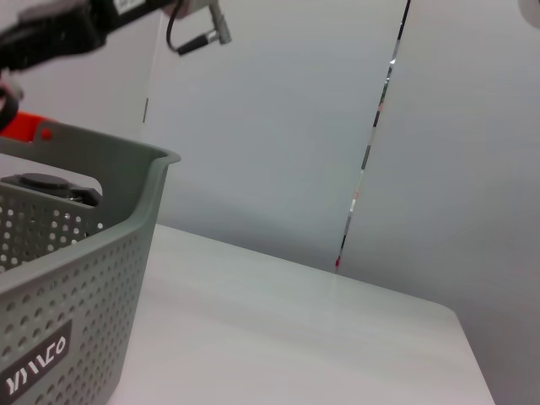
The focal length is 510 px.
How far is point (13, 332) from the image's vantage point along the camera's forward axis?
22.1 cm

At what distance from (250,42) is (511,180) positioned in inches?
18.82

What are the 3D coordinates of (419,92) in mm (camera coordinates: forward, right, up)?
(832, 250, 183)

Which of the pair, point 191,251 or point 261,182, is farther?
point 261,182

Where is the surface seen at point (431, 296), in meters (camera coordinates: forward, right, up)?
(0.872, 0.281, -0.152)

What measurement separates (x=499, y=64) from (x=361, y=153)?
0.247m

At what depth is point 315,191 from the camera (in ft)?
2.945

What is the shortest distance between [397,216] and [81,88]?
0.588 m

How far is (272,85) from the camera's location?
874 mm

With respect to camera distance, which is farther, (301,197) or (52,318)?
(301,197)

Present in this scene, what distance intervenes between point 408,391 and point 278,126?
1.647 feet

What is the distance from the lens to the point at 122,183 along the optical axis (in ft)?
1.370

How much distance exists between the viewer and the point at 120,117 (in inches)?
35.81

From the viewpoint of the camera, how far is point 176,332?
528 millimetres

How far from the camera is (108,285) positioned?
1.024ft

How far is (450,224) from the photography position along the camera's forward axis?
84.9 centimetres

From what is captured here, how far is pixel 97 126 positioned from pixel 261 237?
1.154 feet

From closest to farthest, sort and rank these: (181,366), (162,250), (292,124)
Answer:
(181,366) → (162,250) → (292,124)

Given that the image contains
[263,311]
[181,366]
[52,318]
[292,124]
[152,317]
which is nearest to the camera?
[52,318]

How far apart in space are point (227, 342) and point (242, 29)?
0.550m

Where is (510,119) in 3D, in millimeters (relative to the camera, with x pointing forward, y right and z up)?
(807, 382, 135)

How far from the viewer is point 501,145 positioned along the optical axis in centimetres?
81.5
